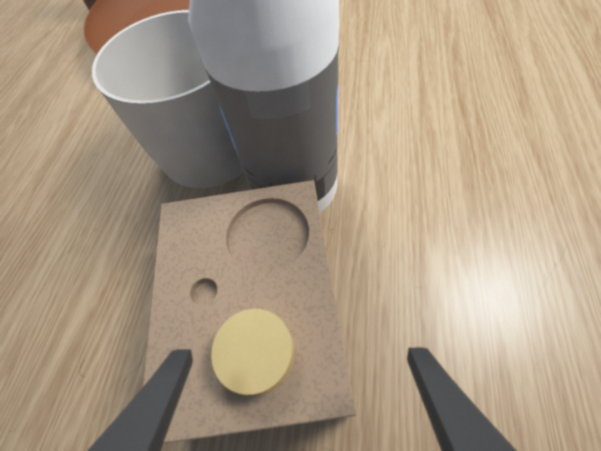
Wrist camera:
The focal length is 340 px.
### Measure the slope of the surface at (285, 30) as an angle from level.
About 62°.

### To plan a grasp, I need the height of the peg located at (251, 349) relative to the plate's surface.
About 0.01 m.

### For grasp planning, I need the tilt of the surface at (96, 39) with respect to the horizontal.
About 48°.

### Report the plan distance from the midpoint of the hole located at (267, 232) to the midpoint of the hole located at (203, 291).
About 0.04 m.

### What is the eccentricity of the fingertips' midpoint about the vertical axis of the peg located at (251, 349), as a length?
About 0.02 m.

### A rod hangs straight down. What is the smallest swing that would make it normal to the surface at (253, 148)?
About 90°.

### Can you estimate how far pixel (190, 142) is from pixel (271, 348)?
About 0.14 m.

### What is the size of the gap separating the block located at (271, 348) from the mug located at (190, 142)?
About 0.04 m.

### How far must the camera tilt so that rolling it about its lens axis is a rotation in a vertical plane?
About 60°.

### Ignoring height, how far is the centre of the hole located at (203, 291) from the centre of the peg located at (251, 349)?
About 0.04 m.

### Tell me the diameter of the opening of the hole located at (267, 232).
About 0.04 m.

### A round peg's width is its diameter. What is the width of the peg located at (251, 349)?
About 0.03 m.

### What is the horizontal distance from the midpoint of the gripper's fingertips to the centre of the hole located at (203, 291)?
About 0.06 m.

